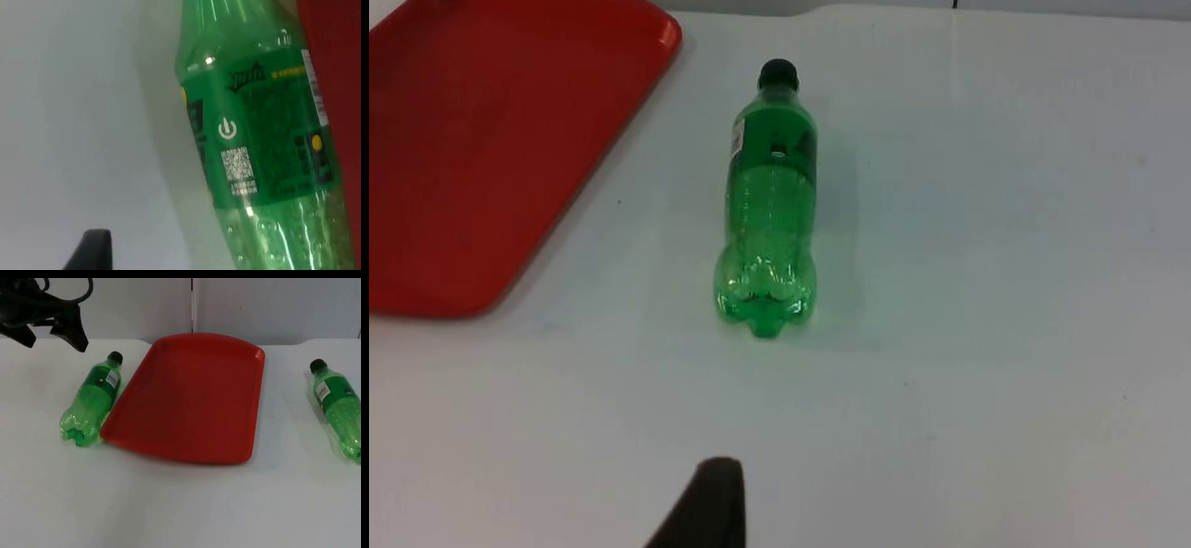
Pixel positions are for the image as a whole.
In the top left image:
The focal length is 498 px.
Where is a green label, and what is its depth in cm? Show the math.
Pixel: (261, 131)
Endpoints: (243, 59), (278, 200)
Apparent span = √((278 − 243)² + (200 − 59)²) = 145 px
Actual span ≈ 6.0 cm
Distance = focal length × actual span / apparent span = 498 × 6.0 / 145 = 20.6 cm
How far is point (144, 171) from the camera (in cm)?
25.6
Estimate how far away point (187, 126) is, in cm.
26.0
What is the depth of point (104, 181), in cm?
25.3
